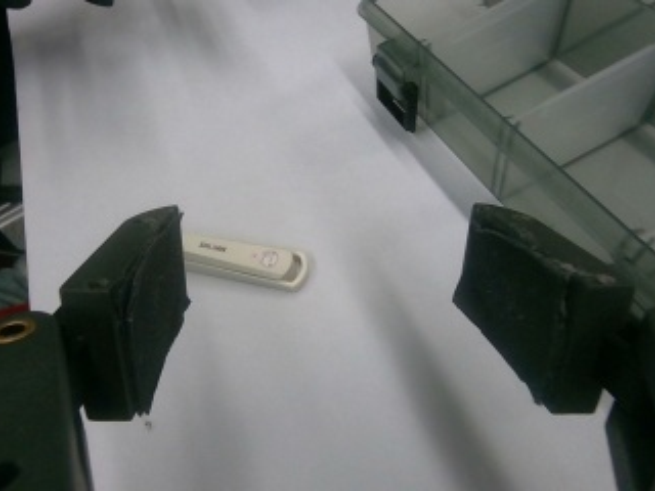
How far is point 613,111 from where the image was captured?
159 mm

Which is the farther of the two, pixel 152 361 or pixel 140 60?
pixel 140 60

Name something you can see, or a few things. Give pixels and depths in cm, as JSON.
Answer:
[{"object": "stick", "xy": [254, 262], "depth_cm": 16.9}]

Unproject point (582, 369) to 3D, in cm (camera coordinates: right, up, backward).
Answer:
(4.2, -2.0, -7.6)

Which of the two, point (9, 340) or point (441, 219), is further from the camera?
point (441, 219)

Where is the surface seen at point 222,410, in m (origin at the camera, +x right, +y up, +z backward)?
(-0.038, -0.059, -0.155)

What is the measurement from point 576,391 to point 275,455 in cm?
9.8

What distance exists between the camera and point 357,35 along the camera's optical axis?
240 mm

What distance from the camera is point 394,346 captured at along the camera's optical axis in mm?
153

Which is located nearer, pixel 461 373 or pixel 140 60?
pixel 461 373

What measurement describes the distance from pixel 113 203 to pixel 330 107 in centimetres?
11.9

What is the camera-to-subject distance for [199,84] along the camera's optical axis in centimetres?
25.1

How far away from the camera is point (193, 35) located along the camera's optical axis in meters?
0.277

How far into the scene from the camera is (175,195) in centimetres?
21.1

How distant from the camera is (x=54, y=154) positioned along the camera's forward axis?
0.250 meters

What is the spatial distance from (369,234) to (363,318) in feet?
0.115

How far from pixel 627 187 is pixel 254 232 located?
140mm

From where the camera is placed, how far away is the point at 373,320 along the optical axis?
0.160 metres
